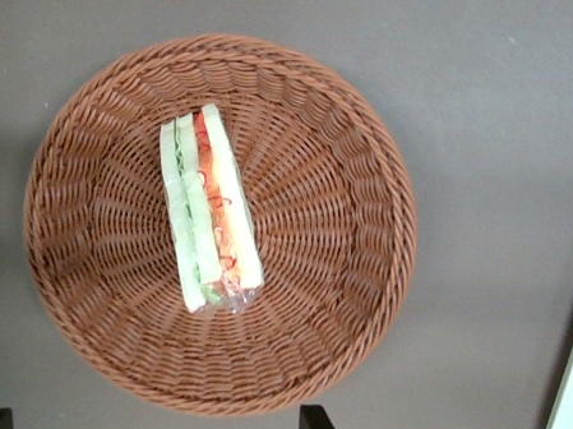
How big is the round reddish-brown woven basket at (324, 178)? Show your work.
True size ≈ 28.7 cm
Edges: (35, 163), (405, 287)
Apparent size = √((405 - 35)² + (287 - 163)²) = 390 px
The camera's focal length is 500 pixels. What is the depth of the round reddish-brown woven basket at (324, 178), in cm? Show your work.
Distance = focal length × true size / apparent size = 500 × 28.7 / 390 = 36.8 cm
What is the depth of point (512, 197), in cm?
40.1
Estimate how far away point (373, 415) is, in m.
0.45
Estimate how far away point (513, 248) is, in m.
0.41
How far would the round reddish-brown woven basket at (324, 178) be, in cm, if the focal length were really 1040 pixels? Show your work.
Distance = focal length × true size / apparent size = 1040 × 28.7 / 390 = 76.5 cm
